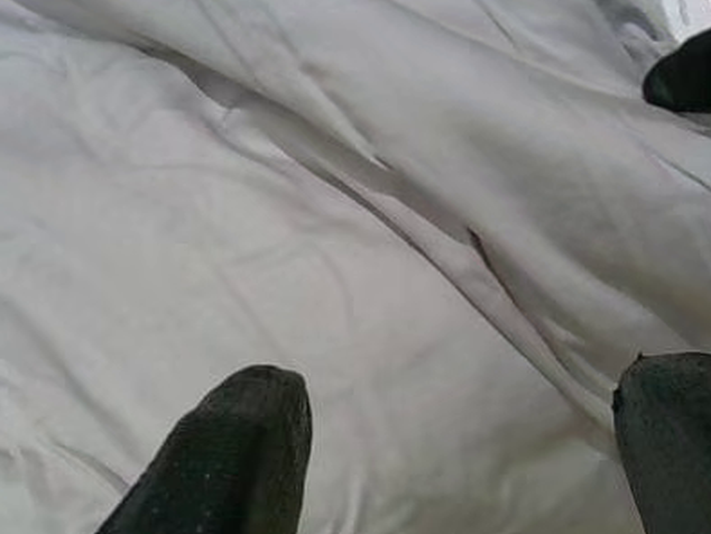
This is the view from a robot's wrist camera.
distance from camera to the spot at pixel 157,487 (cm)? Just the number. 6.9
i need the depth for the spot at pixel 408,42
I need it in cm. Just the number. 27.0
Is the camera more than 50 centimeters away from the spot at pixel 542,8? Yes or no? No.
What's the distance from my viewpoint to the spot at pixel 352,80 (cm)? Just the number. 27.5
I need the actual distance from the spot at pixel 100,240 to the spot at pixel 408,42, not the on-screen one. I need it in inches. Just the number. 5.5
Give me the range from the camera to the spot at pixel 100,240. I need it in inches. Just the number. 11.4
